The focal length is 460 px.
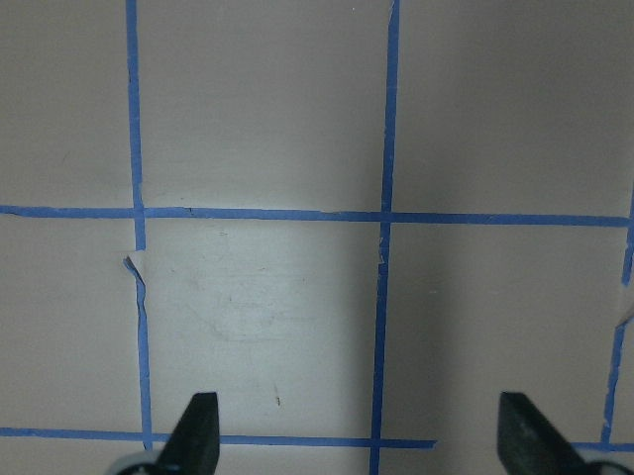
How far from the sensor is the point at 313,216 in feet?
1.469

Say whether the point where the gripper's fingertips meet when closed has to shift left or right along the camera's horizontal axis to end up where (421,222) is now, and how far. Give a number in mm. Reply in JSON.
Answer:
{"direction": "right", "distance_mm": 86}

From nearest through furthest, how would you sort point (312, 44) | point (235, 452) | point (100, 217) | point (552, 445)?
point (552, 445), point (312, 44), point (100, 217), point (235, 452)

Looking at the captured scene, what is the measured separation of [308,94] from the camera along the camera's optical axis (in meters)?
0.430

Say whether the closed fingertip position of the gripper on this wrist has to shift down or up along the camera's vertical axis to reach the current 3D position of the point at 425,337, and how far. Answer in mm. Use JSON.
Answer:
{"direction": "down", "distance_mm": 45}

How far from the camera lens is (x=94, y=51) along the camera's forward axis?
0.426 metres

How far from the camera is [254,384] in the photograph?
475mm

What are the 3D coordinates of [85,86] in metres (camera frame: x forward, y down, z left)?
(0.431, -0.142, 0.222)

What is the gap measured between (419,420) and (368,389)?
0.064 meters

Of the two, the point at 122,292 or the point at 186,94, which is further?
the point at 122,292

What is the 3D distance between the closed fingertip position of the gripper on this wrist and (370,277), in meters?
0.299

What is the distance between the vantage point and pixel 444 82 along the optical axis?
0.427 meters

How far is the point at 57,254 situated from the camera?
0.456 metres

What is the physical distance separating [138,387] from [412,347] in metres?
0.287

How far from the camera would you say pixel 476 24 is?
419mm

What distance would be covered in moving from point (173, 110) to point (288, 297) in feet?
0.695

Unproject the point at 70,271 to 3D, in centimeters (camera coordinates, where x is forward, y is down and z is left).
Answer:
(45.9, 3.5, 25.1)

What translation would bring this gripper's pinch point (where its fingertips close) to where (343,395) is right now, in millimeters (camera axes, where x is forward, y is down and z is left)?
(316, 107, -11)

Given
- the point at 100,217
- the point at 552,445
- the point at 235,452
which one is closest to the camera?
the point at 552,445

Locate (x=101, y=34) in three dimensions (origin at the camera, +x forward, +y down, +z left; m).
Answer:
(0.423, -0.188, 0.204)

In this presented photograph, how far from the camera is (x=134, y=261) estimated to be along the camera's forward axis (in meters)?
0.456

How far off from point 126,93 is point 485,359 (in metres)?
0.440

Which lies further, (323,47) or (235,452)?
(235,452)

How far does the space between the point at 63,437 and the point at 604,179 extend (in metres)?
0.612

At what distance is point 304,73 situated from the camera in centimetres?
42.7

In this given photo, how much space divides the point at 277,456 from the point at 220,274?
0.676 ft

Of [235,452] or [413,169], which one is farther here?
[235,452]
